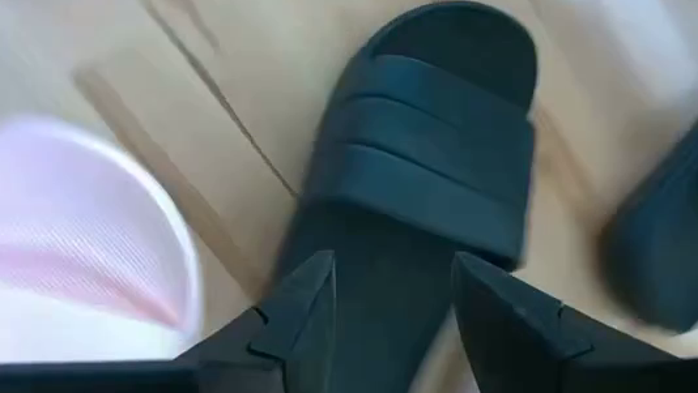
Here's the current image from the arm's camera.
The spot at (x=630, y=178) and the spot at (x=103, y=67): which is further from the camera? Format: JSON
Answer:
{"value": "spot at (x=630, y=178)"}
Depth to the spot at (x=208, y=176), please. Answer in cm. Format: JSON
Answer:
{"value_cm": 19.5}
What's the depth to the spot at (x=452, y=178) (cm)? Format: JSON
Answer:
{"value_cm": 19.1}
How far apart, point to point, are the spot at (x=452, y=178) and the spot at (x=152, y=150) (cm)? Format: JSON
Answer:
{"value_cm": 13.4}
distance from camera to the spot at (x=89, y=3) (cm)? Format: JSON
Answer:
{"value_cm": 18.5}
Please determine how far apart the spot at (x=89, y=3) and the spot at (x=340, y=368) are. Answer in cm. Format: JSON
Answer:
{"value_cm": 19.6}
